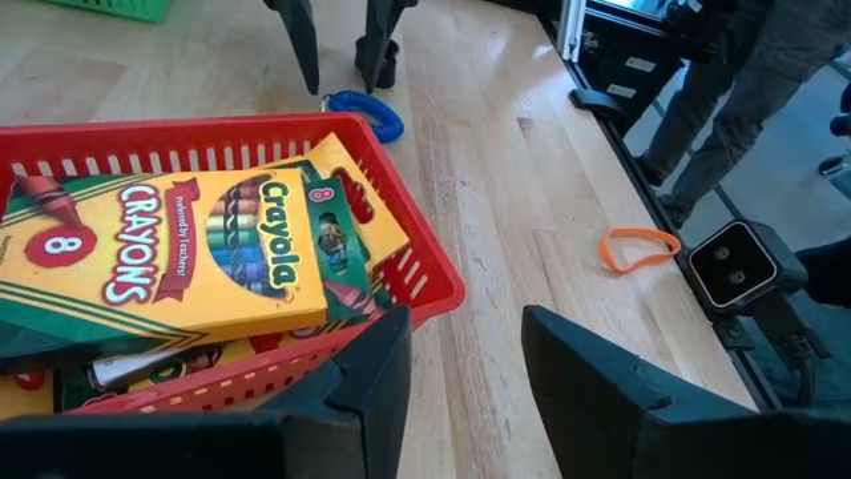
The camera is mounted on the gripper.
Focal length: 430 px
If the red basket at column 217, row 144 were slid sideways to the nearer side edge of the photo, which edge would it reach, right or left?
left

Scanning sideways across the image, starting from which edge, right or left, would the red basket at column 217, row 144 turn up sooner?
left

